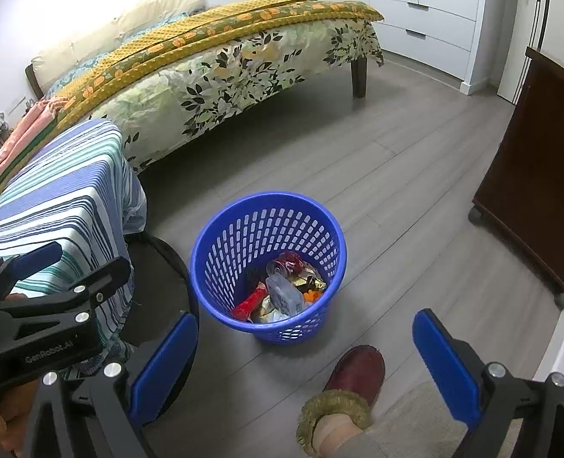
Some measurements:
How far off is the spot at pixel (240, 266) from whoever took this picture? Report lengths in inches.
Approx. 22.7 inches

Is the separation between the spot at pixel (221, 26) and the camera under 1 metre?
Yes

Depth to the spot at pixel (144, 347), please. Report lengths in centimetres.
Approx. 7.7 centimetres

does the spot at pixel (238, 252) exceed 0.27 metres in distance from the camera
Yes

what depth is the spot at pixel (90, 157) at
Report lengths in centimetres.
Approx. 30.4 centimetres

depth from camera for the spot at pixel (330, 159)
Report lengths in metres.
Approx. 0.889 metres

